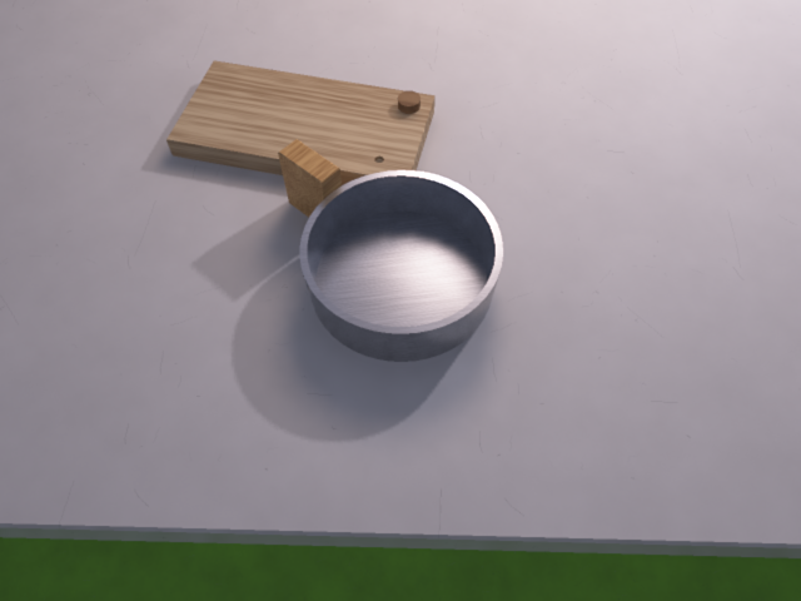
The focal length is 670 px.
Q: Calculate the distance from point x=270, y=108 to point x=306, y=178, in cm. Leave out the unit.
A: 11.9
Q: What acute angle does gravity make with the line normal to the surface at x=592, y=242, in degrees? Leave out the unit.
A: 0
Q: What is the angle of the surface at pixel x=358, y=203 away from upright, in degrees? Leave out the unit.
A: 3
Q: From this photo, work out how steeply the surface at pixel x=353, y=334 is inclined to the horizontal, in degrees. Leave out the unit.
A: 87
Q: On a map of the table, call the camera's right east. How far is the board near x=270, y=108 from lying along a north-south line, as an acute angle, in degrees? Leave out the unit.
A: 76
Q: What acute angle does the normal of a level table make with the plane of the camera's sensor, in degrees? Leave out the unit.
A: 58
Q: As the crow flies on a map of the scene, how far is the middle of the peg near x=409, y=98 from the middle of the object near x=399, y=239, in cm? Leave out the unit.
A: 16.4
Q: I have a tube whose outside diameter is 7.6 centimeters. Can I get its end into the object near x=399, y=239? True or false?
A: true
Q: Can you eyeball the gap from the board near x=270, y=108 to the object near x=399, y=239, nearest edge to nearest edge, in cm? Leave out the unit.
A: 1.1
